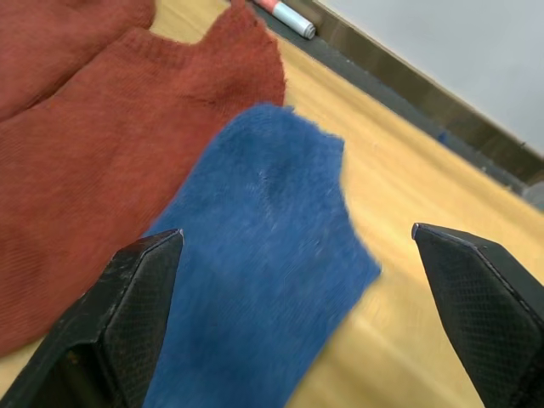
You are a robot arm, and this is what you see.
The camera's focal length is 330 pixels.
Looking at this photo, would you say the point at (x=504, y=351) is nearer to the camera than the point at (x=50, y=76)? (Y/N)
Y.
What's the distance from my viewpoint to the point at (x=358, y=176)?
It's 14.5 centimeters away.
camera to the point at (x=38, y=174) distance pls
I'd estimate 13.0 centimeters.
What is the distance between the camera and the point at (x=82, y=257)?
It's 11.6 centimeters away.
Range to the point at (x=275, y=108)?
14.5 centimeters or so.
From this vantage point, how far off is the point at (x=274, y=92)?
About 15.5 centimeters from the camera.
